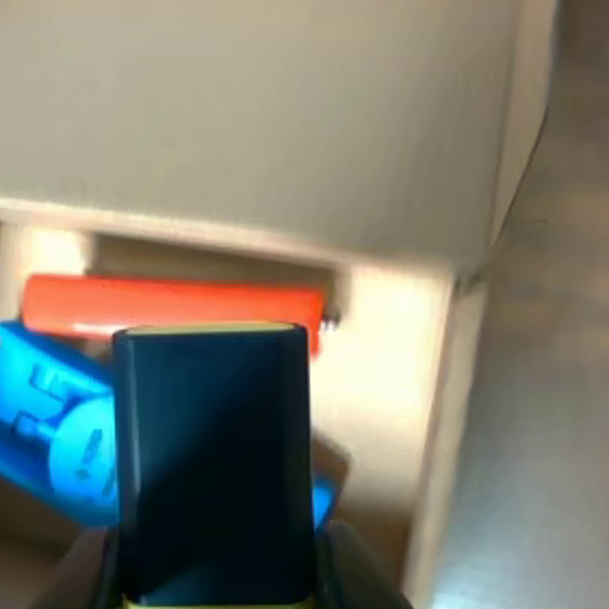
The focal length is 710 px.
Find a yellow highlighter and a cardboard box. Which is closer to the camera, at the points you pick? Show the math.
Yellow highlighter: at (219, 558), depth ≈ 8.0 cm
Cardboard box: at (224, 109), depth ≈ 18.3 cm
Comparison: 8.0 < 18.3
Closer: yellow highlighter
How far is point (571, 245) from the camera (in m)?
0.23
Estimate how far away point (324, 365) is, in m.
0.25
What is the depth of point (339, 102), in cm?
17.8
